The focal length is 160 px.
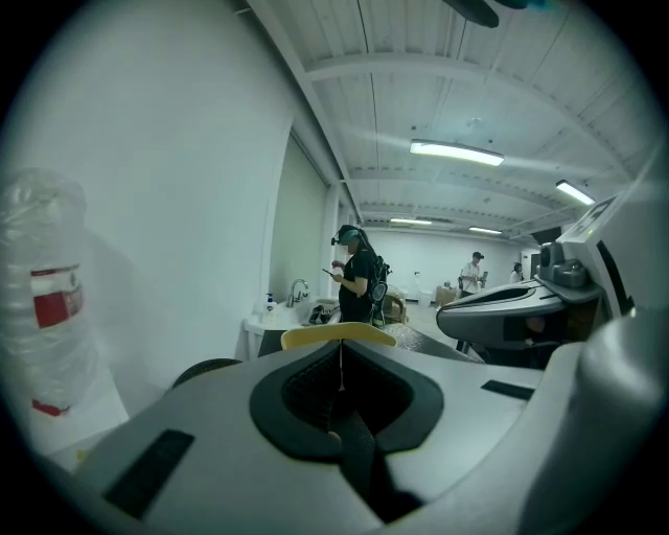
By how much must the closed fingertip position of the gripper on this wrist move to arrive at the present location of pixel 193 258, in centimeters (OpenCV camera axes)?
(-62.4, -7.8, 43.8)

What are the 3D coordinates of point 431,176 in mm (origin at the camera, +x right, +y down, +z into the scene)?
(1589, -1479, 2204)

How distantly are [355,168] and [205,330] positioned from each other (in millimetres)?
2929

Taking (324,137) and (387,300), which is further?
(387,300)

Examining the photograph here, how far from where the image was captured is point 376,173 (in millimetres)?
2451

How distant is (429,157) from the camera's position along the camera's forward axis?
1.864 metres

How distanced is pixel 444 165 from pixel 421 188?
0.886 metres

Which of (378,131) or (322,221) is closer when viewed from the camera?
(378,131)

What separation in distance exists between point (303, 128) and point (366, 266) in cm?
154.4

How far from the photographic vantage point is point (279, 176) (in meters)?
1.058

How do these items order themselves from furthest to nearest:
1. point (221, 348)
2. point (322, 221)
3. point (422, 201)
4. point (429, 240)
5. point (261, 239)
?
point (429, 240) → point (422, 201) → point (322, 221) → point (261, 239) → point (221, 348)

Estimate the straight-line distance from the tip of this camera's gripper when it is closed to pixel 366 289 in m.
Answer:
1.135

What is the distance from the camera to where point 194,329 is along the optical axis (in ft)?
1.798

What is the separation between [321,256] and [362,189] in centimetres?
188.7

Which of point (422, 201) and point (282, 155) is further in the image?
point (422, 201)

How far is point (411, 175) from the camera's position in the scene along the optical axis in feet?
7.539

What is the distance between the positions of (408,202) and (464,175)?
64.21 inches

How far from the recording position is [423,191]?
9.695ft

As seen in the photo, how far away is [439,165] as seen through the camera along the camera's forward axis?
1.921 meters

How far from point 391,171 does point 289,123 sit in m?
1.949

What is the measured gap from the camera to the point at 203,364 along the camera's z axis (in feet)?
1.820

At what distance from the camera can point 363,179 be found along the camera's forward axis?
2515 mm

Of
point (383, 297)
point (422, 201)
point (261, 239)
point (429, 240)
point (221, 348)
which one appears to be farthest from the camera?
point (429, 240)

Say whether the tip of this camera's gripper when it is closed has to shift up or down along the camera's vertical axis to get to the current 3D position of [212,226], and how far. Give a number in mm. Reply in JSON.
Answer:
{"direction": "up", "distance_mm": 233}

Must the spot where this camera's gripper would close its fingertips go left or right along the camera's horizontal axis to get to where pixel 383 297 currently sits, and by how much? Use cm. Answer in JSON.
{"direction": "right", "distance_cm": 37.9}

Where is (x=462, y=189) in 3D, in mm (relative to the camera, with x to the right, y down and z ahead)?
(2524, -1494, 2479)

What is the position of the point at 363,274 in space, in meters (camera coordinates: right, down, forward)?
(0.208, 0.077, 1.193)
